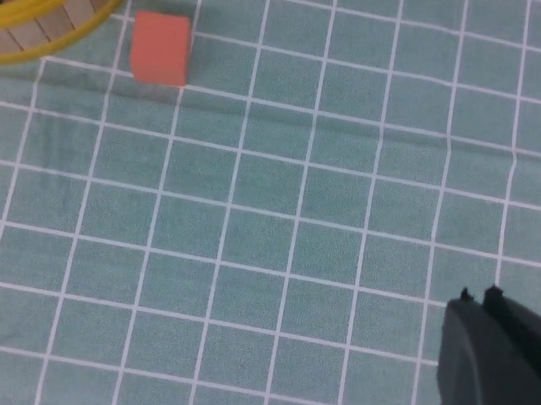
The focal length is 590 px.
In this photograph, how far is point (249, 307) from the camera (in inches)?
15.58

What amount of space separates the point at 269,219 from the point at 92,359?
0.149 meters

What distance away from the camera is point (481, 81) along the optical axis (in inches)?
17.07

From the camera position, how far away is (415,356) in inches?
15.71

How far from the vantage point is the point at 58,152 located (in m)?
0.402

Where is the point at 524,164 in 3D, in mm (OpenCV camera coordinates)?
(180, -27, 426)

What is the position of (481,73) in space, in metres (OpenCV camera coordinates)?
(0.152, -0.094, 0.435)

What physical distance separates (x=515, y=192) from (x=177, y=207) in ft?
0.778

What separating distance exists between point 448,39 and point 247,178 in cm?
18.0

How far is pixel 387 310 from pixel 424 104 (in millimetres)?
149

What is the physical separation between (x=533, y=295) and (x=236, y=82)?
253mm

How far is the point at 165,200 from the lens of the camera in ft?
1.320

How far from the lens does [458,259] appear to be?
1.350 ft

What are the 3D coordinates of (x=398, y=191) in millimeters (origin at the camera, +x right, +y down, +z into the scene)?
(90, -8, 416)

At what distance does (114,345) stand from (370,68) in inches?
10.39

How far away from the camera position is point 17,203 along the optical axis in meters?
0.394

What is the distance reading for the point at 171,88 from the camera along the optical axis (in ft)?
1.361

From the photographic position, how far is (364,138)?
42.0 centimetres
